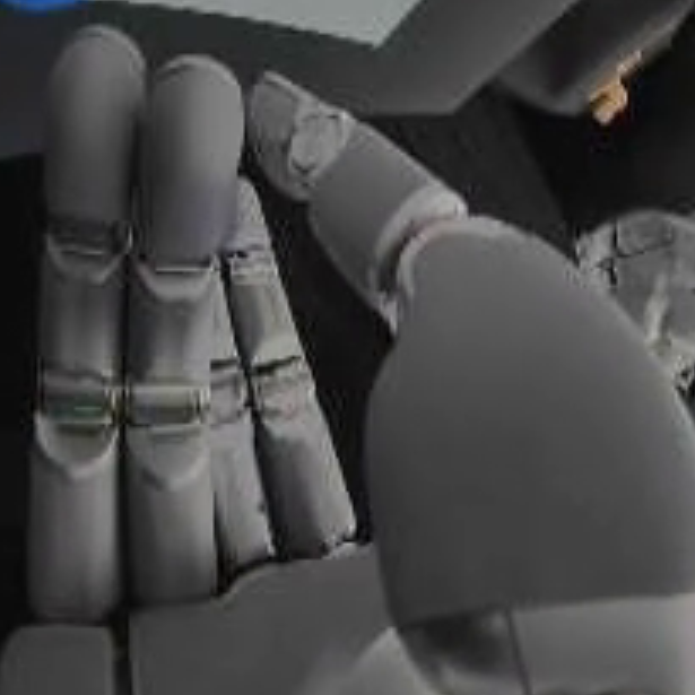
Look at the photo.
For the spot at (11, 35) versus the spot at (530, 11), closer to the camera is the spot at (11, 35).
The distance between the camera and the spot at (578, 22) comes out to 113.3 centimeters.
The distance separating the spot at (378, 93) and the spot at (578, 22) is roughly 108.6 centimeters.
